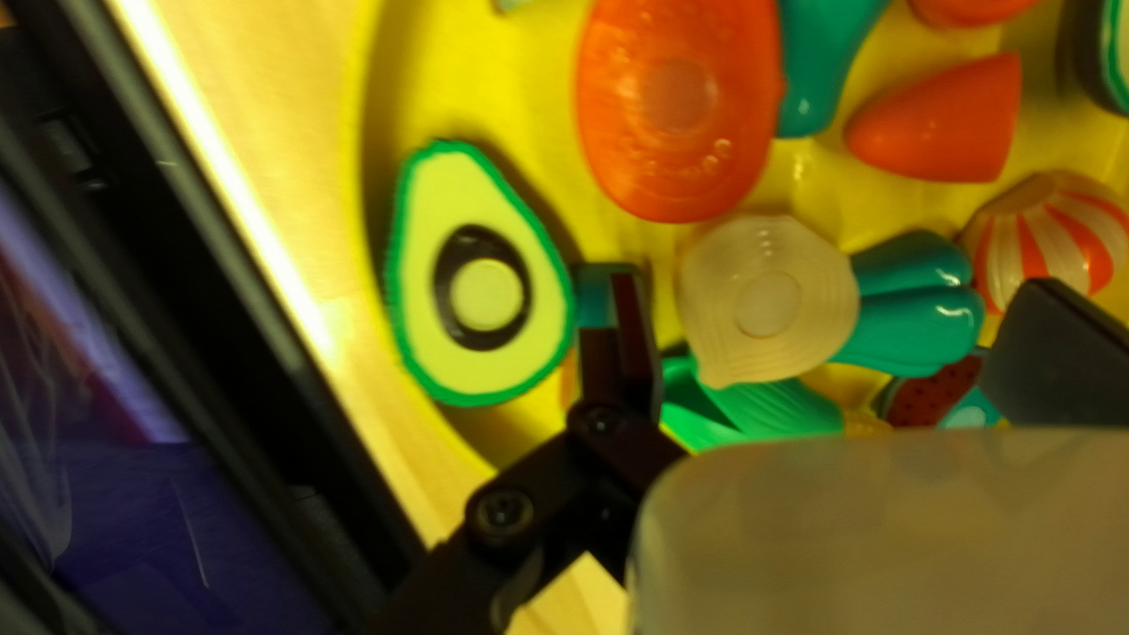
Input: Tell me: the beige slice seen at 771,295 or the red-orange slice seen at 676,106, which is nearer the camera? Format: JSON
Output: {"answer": "red-orange slice"}
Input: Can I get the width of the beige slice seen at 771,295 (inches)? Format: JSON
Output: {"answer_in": 1.9}
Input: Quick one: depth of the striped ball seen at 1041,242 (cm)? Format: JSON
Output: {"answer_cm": 18.5}
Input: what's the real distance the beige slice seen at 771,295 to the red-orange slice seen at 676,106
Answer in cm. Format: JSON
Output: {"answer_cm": 5.8}
